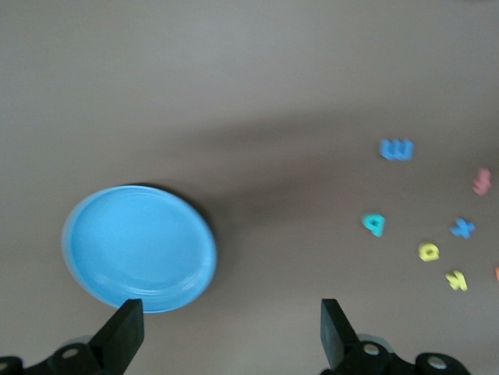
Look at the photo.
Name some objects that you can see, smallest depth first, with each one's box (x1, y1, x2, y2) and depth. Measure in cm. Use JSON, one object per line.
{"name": "blue letter", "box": [380, 139, 413, 161], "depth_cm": 39.2}
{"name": "blue plate", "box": [62, 185, 217, 312], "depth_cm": 42.1}
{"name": "blue letter", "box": [363, 213, 385, 237], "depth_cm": 43.1}
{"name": "yellow letter", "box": [419, 243, 439, 262], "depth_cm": 45.1}
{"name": "yellow letter", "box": [446, 270, 468, 291], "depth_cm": 46.6}

